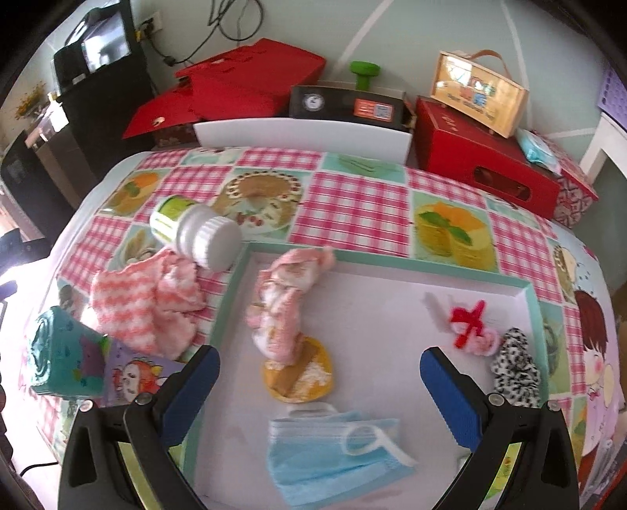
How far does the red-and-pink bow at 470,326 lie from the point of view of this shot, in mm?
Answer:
Around 171 mm
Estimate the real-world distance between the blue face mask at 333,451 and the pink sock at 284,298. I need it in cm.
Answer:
Around 10.9 cm
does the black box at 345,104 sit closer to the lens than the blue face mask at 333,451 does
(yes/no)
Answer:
No
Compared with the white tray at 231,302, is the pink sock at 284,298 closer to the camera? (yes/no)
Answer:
Yes
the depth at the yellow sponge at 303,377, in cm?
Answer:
Around 15.7 cm
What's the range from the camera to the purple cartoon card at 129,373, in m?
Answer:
Around 0.135 m
